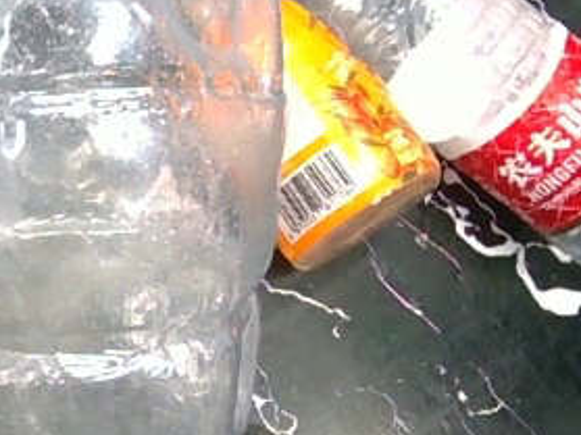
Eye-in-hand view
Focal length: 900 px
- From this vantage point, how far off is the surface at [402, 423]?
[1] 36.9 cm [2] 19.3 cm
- 1
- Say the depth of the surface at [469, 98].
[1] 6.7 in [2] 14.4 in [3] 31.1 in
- 2
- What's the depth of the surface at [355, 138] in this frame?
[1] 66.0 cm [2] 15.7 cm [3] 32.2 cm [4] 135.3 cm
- 3
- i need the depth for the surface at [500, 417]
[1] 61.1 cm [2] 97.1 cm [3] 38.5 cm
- 3
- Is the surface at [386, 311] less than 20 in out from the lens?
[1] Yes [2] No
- 1
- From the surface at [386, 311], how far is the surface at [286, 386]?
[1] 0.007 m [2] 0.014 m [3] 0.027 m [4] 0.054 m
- 4
